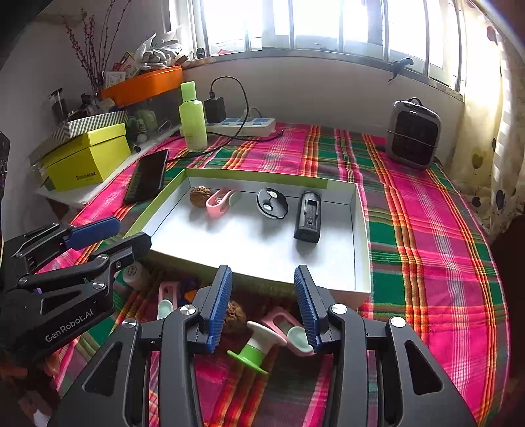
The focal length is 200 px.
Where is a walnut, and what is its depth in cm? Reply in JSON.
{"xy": [200, 195], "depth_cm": 24.9}
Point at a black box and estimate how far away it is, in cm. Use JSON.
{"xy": [308, 217], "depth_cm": 21.0}
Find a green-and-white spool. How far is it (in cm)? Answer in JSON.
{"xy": [258, 348], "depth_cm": 11.9}
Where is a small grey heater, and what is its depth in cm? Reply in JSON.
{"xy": [413, 133], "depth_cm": 28.5}
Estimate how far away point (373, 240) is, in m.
0.208
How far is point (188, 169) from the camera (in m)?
0.279
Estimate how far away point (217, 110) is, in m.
0.446
